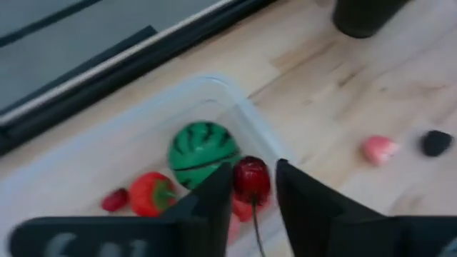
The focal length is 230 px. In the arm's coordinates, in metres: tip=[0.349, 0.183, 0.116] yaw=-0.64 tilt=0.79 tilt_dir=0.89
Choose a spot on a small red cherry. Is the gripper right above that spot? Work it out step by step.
Small red cherry: at (251, 178)
Where the gripper would land: (252, 170)
Gap right in the picture ≈ -0.001 m
Gap up in the picture ≈ -0.006 m
Picture right, in the arm's axes = (cos(yaw), sin(yaw)) = (cos(-0.64), sin(-0.64)) = (0.802, -0.597)
Picture up, in the arm's axes = (-sin(yaw), cos(yaw)) = (0.597, 0.802)
Move = gap right · picture right + gap up · picture up = -0.001 · (0.802, -0.597) + (-0.006) · (0.597, 0.802) = (-0.004, -0.004) m
New position = tip + move = (0.349, 0.183) + (-0.004, -0.004) = (0.345, 0.179) m
Distance to move = √((-0.004)² + (-0.004)²) = 0.006 m
Lined up (within 0.02 m)? 0.006 < 0.02, so yes
